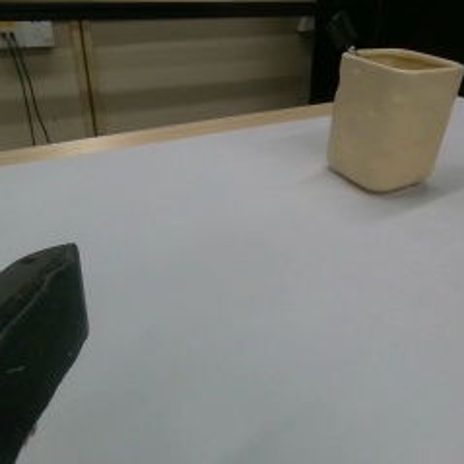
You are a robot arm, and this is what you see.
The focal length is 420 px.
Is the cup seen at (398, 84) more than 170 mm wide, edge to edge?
No

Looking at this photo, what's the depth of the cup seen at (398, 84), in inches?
12.7

